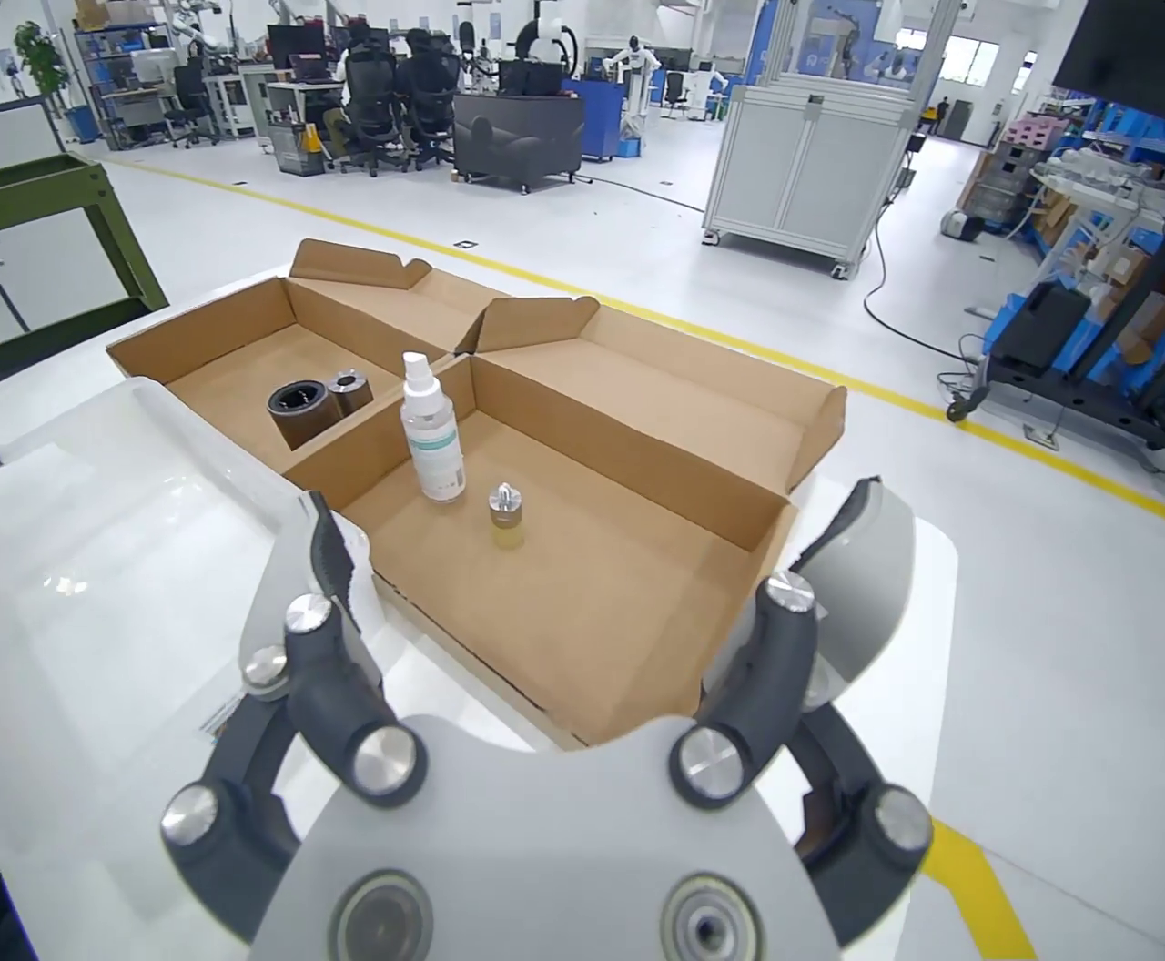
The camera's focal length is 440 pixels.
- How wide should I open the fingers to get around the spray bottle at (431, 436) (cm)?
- 3.9 centimeters
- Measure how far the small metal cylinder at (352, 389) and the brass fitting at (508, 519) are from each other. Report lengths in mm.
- 209 millimeters
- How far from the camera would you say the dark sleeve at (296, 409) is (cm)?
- 36.5 centimeters
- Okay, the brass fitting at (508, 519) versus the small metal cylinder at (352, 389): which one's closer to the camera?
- the brass fitting
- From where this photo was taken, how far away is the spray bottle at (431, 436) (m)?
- 0.335 meters
